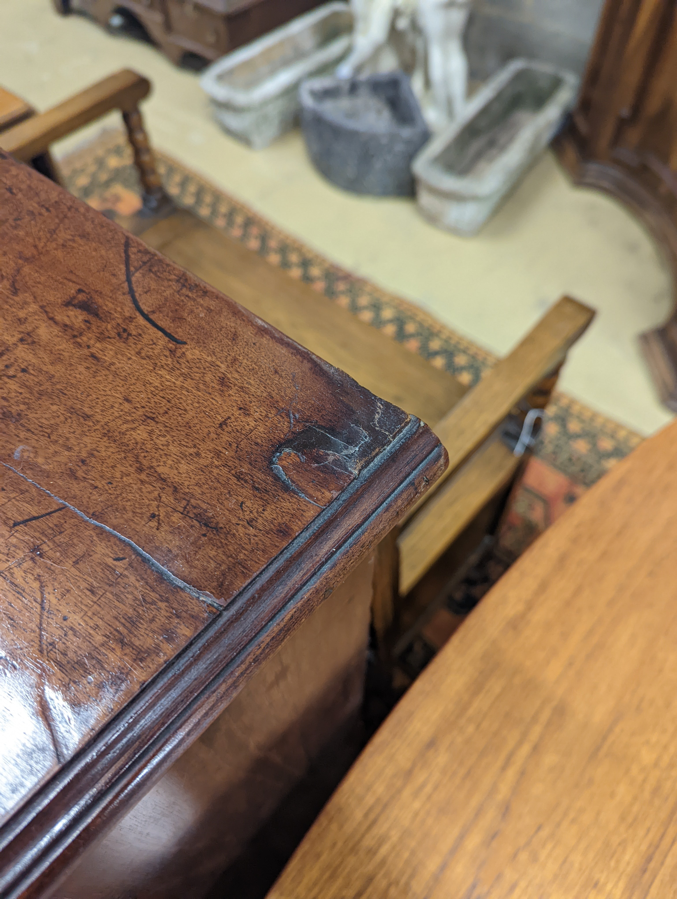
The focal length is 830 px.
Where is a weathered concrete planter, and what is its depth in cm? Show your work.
Position in the image: (491, 144)
Opposite edges: (428, 218), (556, 68)
Size in pixels = √((556 - 428)² + (218 - 68)²) = 197 px
Real size ≈ 45.0 cm
Distance from the camera = focal length × real size / size in pixels = 830 × 45.0 / 197 = 189.6 cm
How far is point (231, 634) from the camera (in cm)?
55.9
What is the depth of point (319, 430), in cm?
59.1
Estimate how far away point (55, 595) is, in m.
0.558
